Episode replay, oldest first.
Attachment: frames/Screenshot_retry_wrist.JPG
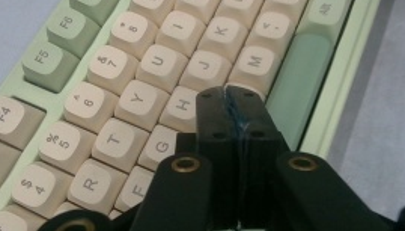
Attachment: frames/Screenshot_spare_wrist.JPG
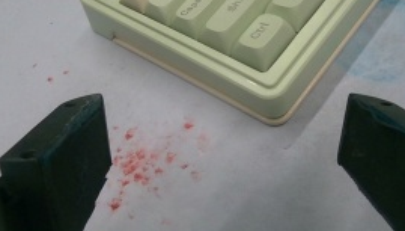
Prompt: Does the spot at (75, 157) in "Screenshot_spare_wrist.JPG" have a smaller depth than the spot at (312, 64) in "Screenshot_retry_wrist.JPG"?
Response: Yep

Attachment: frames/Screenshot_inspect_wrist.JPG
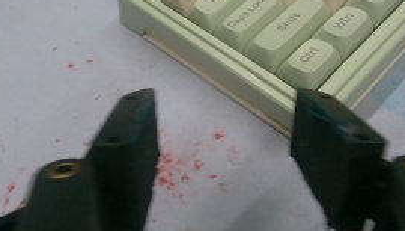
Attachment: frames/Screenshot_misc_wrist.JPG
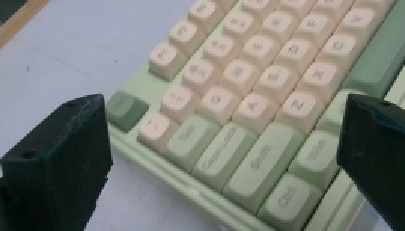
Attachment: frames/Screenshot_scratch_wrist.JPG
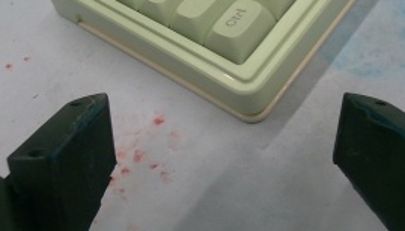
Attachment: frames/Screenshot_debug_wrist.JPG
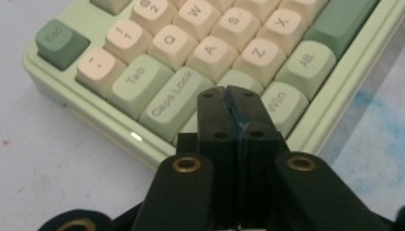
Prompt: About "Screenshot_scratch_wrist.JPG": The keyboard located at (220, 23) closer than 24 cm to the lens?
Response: Yep

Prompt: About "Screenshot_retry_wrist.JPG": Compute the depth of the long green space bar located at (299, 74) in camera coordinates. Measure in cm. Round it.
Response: 13

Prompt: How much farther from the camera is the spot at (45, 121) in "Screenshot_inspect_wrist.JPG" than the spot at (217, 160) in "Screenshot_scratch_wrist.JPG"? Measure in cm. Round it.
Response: 6

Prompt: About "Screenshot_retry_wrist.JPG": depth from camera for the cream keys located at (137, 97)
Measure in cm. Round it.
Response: 13

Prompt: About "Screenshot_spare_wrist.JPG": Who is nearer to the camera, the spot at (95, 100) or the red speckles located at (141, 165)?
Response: spot at (95, 100)

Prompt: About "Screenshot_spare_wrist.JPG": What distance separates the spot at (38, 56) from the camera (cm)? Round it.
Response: 23

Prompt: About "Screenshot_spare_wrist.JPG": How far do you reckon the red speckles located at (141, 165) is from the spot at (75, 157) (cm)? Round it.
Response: 7

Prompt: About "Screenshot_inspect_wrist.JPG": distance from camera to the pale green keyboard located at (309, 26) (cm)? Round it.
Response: 14

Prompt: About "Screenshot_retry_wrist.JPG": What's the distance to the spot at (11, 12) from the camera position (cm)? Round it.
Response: 21

